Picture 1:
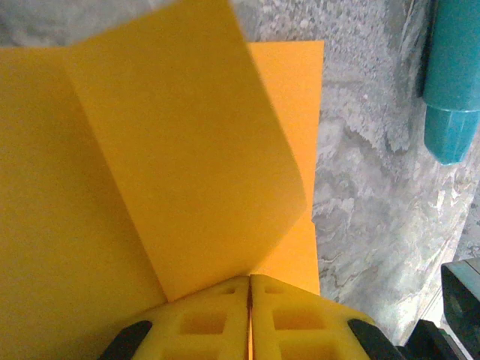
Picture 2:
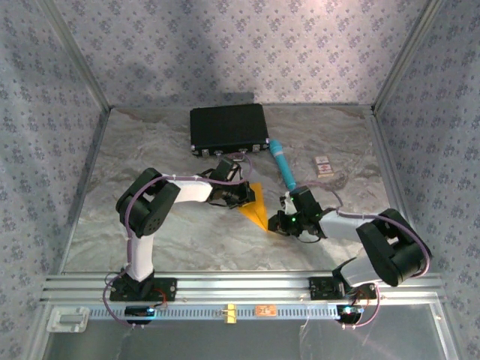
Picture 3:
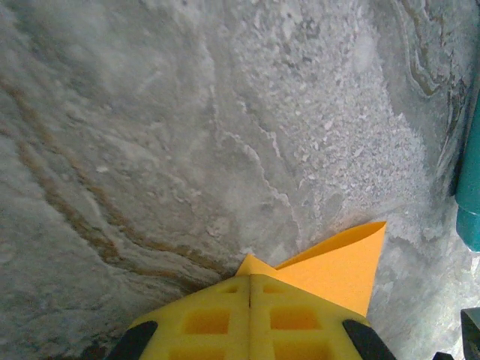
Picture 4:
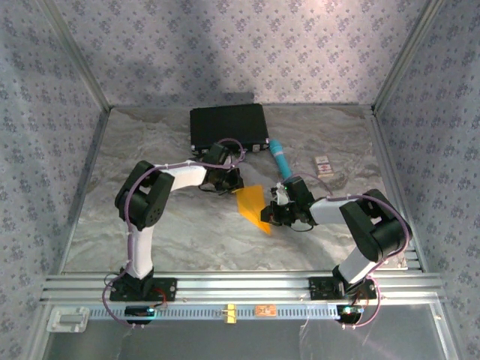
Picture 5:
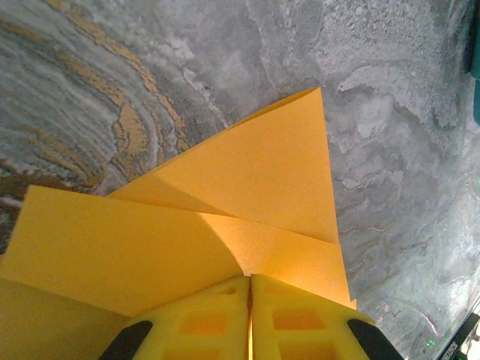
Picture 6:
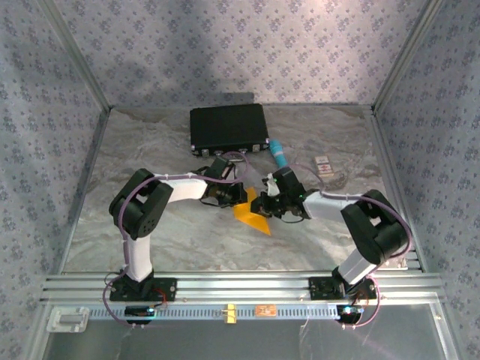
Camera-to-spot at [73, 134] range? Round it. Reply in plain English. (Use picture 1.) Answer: The spot at [73, 134] sits about 2 in away.
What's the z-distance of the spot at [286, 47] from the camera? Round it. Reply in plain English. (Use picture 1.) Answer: The spot at [286, 47] sits about 3 in away.
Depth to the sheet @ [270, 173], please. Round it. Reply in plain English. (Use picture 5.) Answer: I'd say 3 in.
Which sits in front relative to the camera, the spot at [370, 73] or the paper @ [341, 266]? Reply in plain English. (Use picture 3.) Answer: The spot at [370, 73] is closer.
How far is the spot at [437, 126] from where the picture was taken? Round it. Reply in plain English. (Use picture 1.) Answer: The spot at [437, 126] sits about 6 in away.
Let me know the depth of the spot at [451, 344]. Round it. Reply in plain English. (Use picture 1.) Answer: About 7 in.
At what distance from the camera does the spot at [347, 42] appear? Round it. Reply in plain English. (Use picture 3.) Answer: It's about 4 in away.
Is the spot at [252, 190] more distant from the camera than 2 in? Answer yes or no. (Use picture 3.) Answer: yes
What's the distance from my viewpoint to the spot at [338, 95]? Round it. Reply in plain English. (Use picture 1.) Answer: Looks like 4 in.
